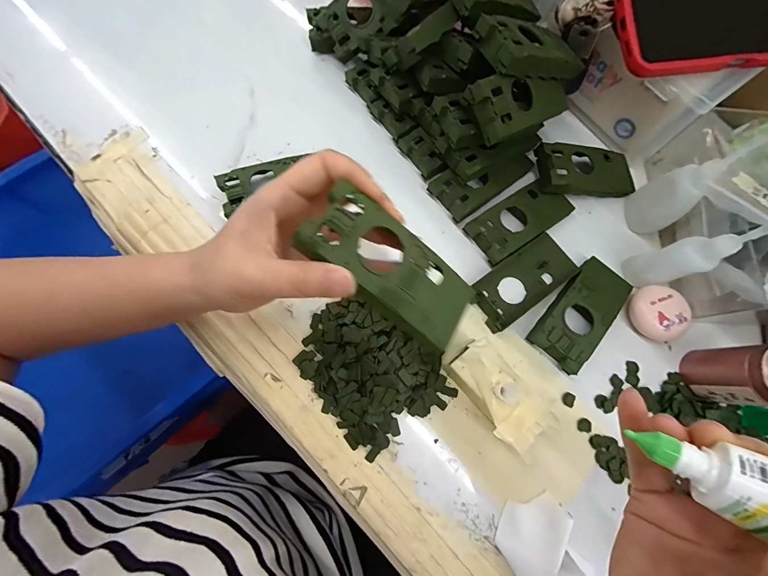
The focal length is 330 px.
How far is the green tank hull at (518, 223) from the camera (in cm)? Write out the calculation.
Edge pixels: (482, 251), (565, 196)
Actual size ≈ 9.4 cm
Size in the image = √((565 − 482)² + (251 − 196)²) = 100 px
Distance from the camera = focal length × actual size ÷ size in the image = 330 × 9.4 ÷ 100 = 31.0 cm
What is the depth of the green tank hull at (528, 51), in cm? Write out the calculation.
Edge pixels: (475, 37), (582, 64)
Actual size ≈ 9.0 cm
Size in the image = √((582 − 475)² + (64 − 37)²) = 110 px
Distance from the camera = focal length × actual size ÷ size in the image = 330 × 9.0 ÷ 110 = 27.0 cm
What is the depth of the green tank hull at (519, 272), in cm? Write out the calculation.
Edge pixels: (486, 323), (569, 257)
Actual size ≈ 9.6 cm
Size in the image = √((569 − 486)² + (323 − 257)²) = 106 px
Distance from the camera = focal length × actual size ÷ size in the image = 330 × 9.6 ÷ 106 = 29.9 cm
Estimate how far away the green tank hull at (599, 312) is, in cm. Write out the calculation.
Edge pixels: (614, 272), (550, 357)
Actual size ≈ 9.3 cm
Size in the image = √((614 − 550)² + (357 − 272)²) = 106 px
Distance from the camera = focal length × actual size ÷ size in the image = 330 × 9.3 ÷ 106 = 29.0 cm
